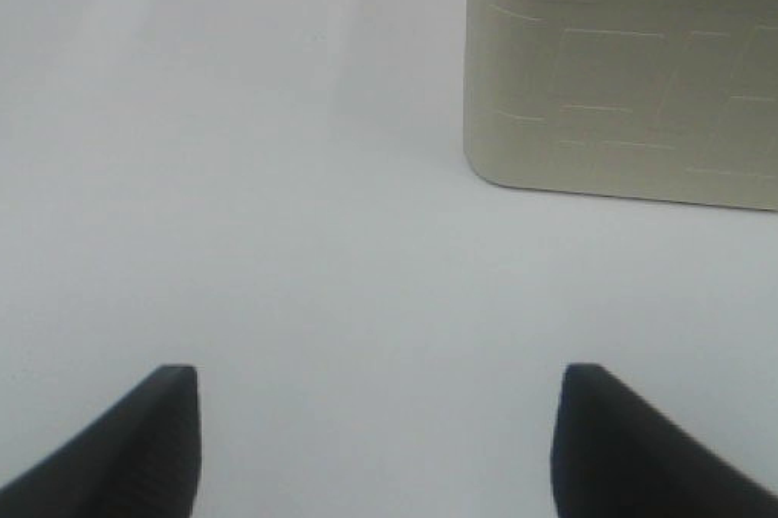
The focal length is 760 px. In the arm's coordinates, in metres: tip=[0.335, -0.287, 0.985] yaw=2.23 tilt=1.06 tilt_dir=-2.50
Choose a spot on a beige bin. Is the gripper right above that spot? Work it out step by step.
Beige bin: at (650, 81)
Going straight down, the gripper lands: below the image
Error right in the image ≈ 0.148 m
Error up in the image ≈ 0.252 m
Image right, in the arm's axes = (cos(yaw), sin(yaw)) = (cos(2.23), sin(2.23)) = (-0.612, 0.790)
Image up, in the arm's axes = (-sin(yaw), cos(yaw)) = (-0.790, -0.612)
Move = error right × image right + error up × image up = 0.148 × (-0.612, 0.790) + 0.252 × (-0.790, -0.612) = (-0.290, -0.037) m
Target = tip + move = (0.335, -0.287) + (-0.290, -0.037) = (0.045, -0.324) m
Length of the move = √((-0.290)² + (-0.037)²) = 0.292 m
Lined up (within 0.02 m)? 0.292 ≥ 0.02, so no
